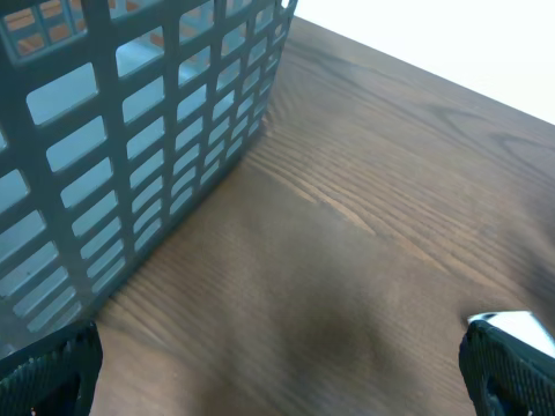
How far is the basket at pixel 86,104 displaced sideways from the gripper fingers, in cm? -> left 6.7 centimeters
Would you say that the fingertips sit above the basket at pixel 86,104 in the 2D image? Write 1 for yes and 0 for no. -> 0
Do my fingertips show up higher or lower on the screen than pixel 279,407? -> higher
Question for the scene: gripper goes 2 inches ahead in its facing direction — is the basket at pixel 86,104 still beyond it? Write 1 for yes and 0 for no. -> 1
